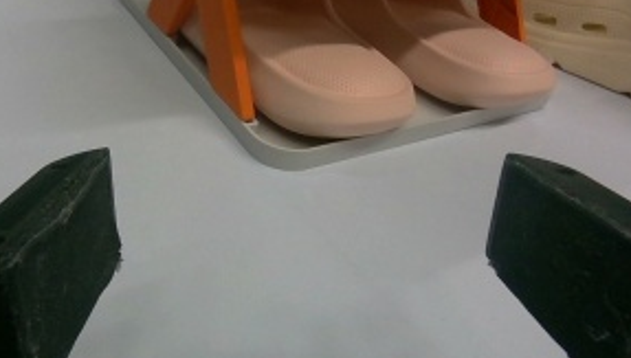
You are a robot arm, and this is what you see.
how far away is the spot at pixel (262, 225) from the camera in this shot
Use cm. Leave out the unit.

20.1

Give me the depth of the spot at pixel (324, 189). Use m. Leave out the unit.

0.228

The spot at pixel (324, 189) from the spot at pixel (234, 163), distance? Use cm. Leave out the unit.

4.5

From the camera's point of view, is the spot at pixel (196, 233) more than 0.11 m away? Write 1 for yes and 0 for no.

1

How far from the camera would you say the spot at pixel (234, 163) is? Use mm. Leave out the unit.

229

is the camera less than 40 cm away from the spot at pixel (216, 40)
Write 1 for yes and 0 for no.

1

